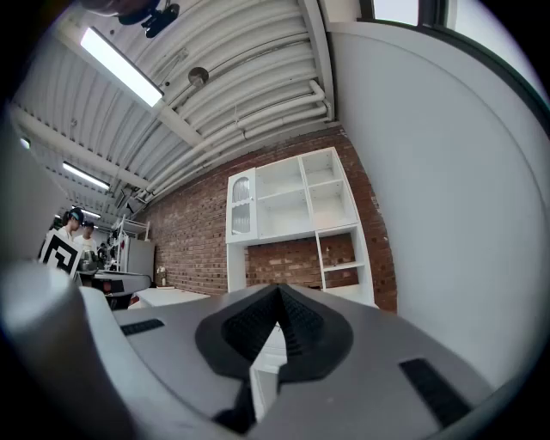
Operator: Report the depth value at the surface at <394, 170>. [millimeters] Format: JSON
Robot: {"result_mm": 662}
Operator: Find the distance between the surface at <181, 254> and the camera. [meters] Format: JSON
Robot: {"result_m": 1.590}
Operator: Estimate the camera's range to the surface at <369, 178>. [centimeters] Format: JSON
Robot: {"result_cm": 103.3}
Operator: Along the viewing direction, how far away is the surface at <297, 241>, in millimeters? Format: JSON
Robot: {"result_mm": 1128}
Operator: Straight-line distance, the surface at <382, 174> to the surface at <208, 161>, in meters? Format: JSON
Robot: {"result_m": 2.128}
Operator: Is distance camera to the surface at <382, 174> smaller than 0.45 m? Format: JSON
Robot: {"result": false}
